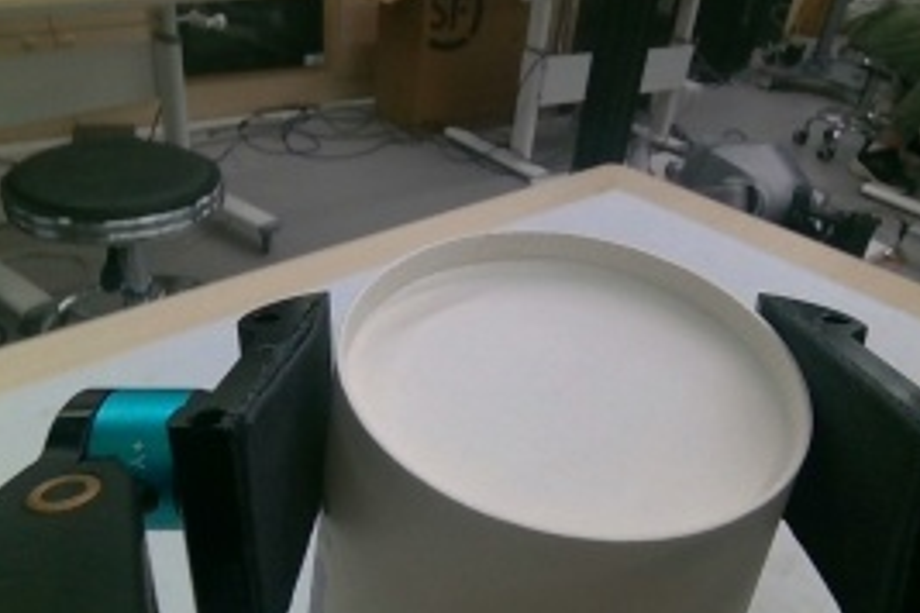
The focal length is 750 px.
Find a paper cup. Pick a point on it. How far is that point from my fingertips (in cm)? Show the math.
Where the fingertips would meet: pixel (539, 389), depth ≈ 11.4 cm
Paper cup: pixel (570, 428), depth ≈ 8.6 cm
Forward = object depth - fingertip depth = 8.6 - 11.4 = -2.8 cm
Right of the fingertips ≈ 0.1 cm
Down from the fingertips ≈ 0.3 cm
Straight-line distance = √(forward² + right² + down²) = √((-2.8)² + 0.1² + 0.3²) = 2.8 cm
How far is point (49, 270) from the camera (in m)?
1.666
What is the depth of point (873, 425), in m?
0.080
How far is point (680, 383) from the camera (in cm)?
9.4
